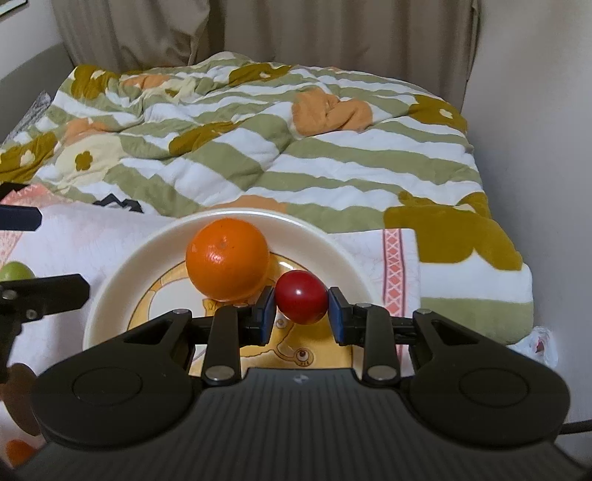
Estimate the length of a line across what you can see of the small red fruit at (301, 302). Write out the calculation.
Physical size ≈ 2.7 cm
Edges: (301, 270), (301, 323)
Size in pixels = 323 - 270 = 53 px
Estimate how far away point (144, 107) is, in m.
0.758
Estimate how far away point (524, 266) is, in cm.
29.4
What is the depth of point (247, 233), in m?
0.175
